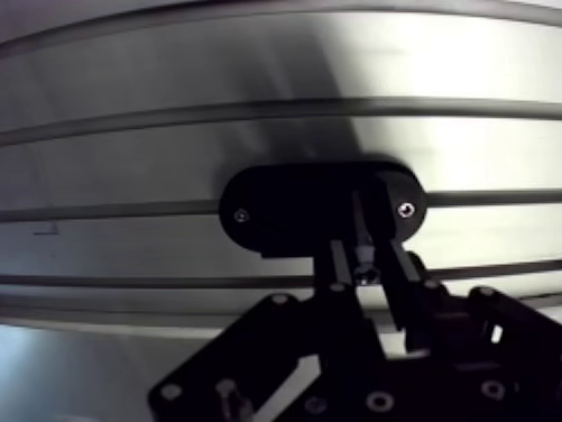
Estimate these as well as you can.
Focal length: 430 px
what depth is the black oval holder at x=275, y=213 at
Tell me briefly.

Roughly 207 millimetres from the viewpoint.

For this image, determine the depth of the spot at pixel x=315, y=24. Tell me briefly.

177 millimetres from the camera.

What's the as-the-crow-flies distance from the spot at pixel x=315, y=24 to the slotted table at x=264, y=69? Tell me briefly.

31 millimetres

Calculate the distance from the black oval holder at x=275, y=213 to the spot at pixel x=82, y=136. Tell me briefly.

~109 millimetres

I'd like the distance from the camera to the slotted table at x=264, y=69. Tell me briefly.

Roughly 187 millimetres from the viewpoint.

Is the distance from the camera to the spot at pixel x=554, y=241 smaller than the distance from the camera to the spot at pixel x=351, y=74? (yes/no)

no

